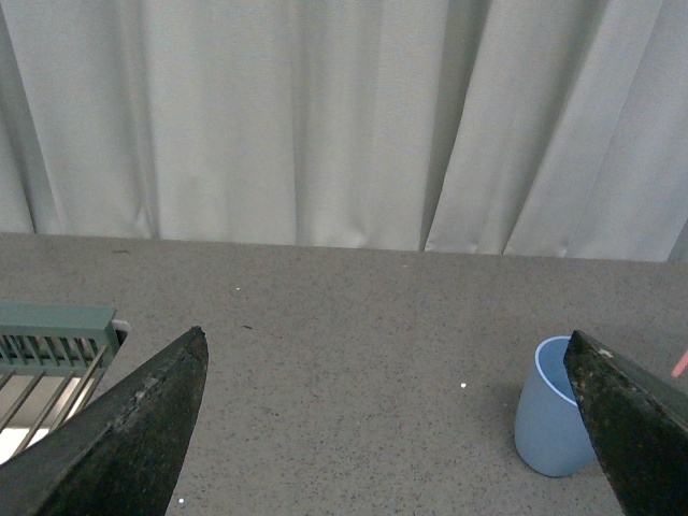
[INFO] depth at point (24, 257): 0.598m
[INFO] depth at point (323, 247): 0.659m
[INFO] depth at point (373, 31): 0.500m
